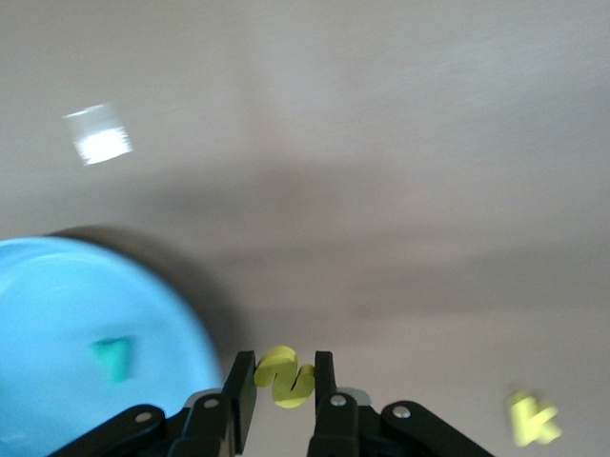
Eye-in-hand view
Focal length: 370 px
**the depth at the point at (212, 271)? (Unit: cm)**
around 23.1 centimetres

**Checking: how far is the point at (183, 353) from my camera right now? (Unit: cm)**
around 23.9 centimetres

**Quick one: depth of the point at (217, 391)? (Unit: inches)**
around 5.3 inches

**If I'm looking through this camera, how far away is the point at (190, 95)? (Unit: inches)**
around 8.1 inches

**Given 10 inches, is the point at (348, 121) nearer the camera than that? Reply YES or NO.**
YES

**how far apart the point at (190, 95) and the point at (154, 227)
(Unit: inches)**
around 3.2 inches

